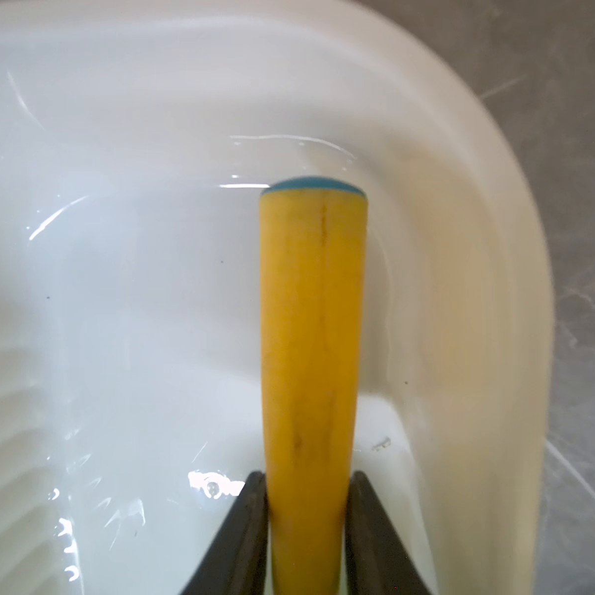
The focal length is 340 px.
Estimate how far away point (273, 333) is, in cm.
7.5
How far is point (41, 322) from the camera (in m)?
0.120
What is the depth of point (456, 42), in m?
0.104
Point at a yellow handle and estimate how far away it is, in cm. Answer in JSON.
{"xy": [295, 300], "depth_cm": 7.1}
